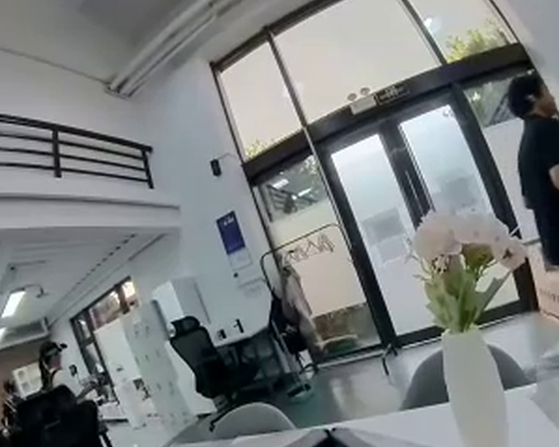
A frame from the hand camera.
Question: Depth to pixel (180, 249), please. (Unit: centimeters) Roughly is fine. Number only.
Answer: 358

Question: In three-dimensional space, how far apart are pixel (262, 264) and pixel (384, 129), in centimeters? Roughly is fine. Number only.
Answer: 188

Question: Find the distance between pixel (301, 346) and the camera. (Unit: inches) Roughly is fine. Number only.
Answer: 106

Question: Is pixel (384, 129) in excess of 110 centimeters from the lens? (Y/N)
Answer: Y

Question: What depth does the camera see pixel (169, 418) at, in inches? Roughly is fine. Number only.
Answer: 123

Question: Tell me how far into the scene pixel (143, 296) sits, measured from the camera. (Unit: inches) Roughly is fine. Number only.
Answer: 154

